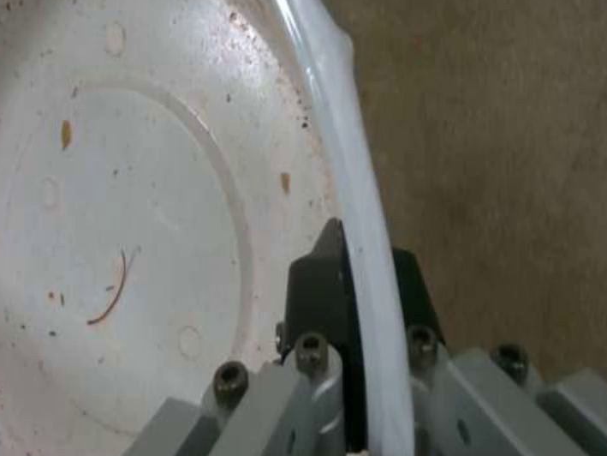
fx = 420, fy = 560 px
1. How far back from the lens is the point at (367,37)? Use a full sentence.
Relative to the camera, the point at (367,37) sits at a depth of 68.9 centimeters.
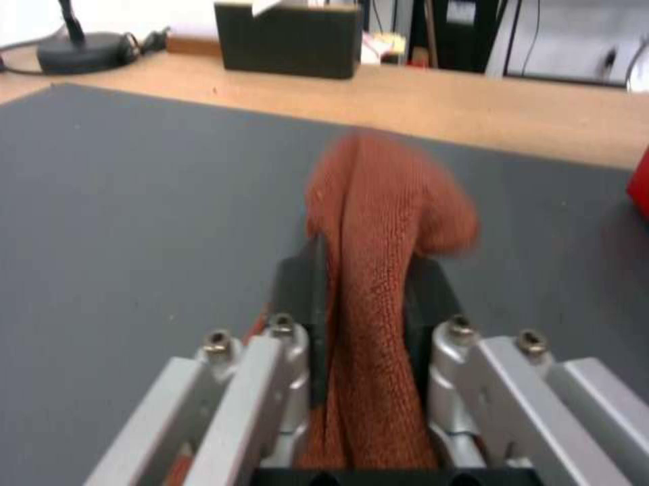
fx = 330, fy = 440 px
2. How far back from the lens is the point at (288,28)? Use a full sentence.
Relative to the camera, the point at (288,28) sits at a depth of 52.6 centimeters.
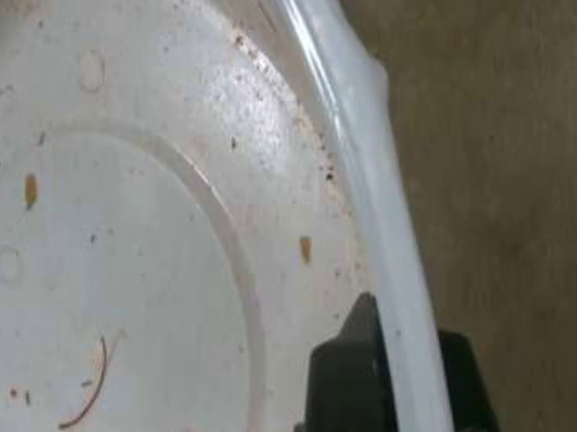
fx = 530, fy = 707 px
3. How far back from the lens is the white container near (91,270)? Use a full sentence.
Relative to the camera, the white container near (91,270) sits at a depth of 18.7 centimeters.
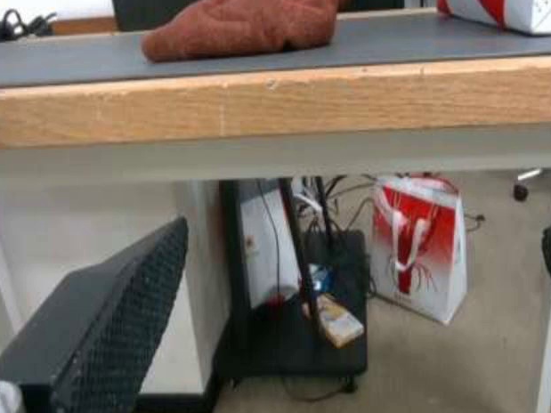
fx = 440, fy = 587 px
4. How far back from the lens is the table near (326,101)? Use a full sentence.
Relative to the camera, the table near (326,101) sits at a depth of 22.1 centimeters.
